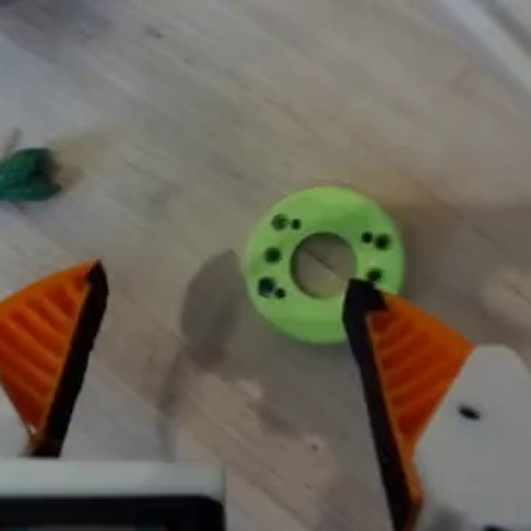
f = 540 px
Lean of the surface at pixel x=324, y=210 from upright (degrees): 89
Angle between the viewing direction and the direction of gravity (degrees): 8
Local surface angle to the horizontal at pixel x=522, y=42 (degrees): 24
